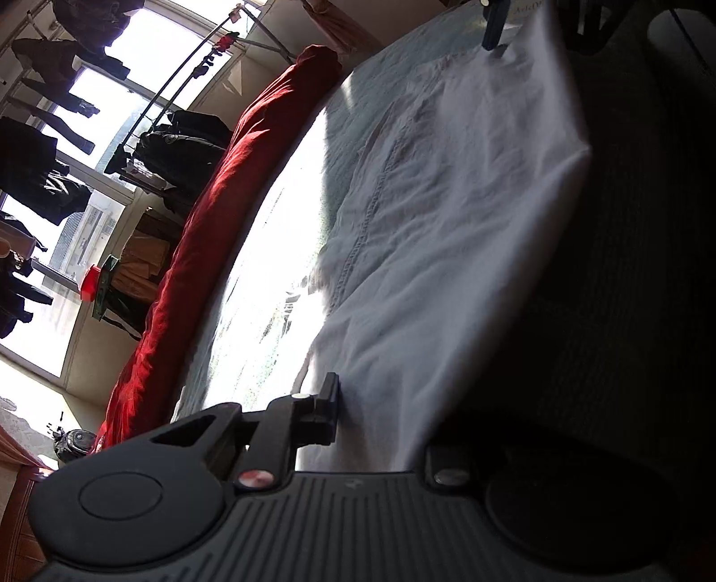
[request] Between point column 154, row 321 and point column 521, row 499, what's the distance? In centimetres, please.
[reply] 89.8
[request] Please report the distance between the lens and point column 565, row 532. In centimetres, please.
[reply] 3.8
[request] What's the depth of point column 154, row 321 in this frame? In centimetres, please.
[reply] 75.7
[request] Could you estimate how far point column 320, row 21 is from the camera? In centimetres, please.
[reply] 153.0
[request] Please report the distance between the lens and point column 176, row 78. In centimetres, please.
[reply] 191.0
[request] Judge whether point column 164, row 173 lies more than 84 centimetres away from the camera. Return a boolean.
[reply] True
